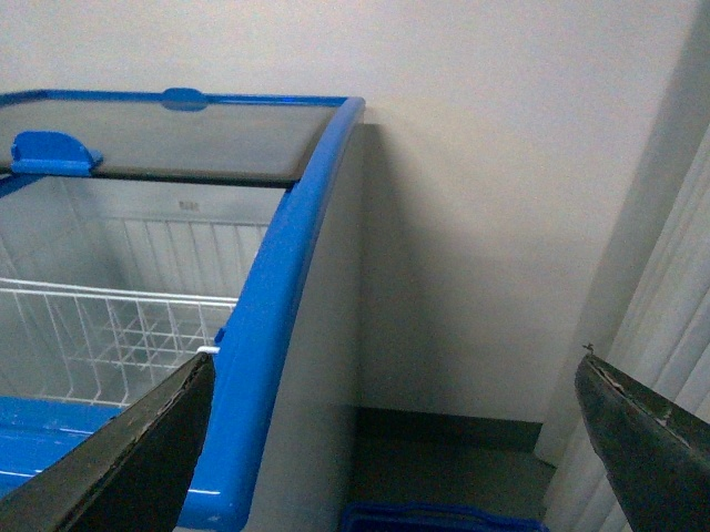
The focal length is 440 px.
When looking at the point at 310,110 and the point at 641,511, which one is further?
the point at 310,110

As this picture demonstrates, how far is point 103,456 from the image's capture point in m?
0.068

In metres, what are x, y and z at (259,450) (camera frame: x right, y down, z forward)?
(-0.044, 0.082, 0.200)

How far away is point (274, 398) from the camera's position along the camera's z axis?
0.748 feet

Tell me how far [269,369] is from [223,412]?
3.3 centimetres

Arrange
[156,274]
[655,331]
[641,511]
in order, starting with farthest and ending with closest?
[156,274] → [655,331] → [641,511]

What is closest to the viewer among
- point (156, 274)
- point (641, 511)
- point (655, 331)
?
point (641, 511)

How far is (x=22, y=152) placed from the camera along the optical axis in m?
0.415

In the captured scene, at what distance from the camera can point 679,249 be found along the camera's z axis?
53.2cm

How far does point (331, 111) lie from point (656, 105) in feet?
1.471

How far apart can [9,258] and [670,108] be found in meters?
0.916

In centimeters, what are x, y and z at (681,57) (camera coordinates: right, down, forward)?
(42.3, -27.8, 56.7)

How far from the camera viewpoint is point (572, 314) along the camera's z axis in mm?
806

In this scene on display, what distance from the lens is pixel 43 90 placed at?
685 mm

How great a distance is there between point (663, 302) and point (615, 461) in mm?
565

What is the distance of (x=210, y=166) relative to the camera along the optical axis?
1.394ft

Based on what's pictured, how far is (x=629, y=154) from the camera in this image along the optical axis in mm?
641

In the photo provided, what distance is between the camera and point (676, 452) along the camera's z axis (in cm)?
7.2

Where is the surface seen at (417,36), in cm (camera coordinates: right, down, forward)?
(8.5, -32.1, 59.7)

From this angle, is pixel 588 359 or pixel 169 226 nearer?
pixel 588 359

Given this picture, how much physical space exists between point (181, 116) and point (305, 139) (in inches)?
7.91

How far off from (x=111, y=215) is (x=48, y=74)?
0.782 ft

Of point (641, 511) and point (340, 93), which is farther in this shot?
point (340, 93)
